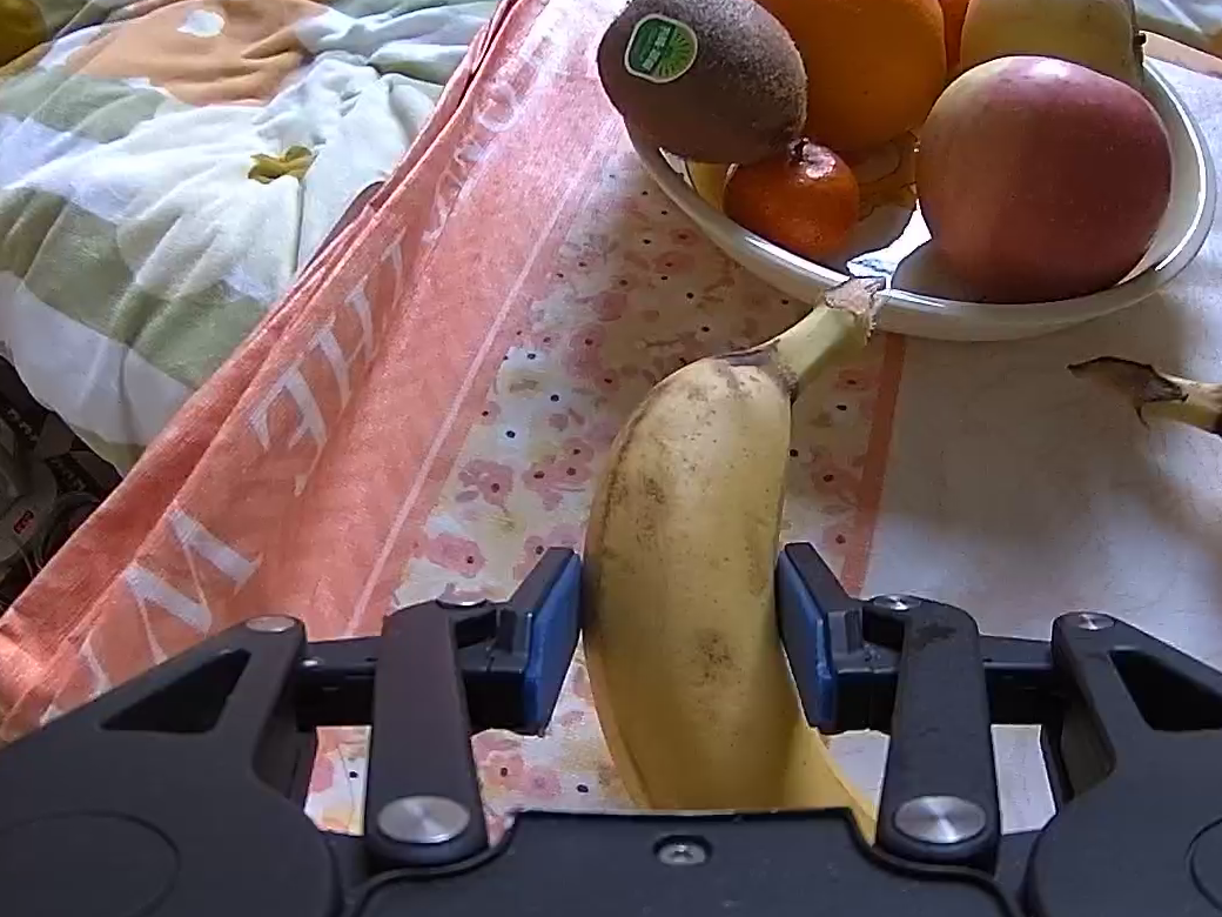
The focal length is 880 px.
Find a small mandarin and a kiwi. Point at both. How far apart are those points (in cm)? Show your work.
Small mandarin: at (794, 196), depth ≈ 23.9 cm
Kiwi: at (706, 73), depth ≈ 22.1 cm
Gap across the image ≈ 3.9 cm
Depth gap = 23.9 − 22.1 = 1.8 cm
Total distance = √(gap across the image² + depth gap²) = √(3.9² + 1.8²) = 4.3 cm
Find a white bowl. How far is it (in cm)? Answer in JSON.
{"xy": [1182, 249], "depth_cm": 22.5}
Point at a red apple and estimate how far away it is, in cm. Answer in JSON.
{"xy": [1041, 173], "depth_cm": 20.3}
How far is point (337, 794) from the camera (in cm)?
17.3
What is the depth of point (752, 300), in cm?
25.9
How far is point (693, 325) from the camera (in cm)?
25.3
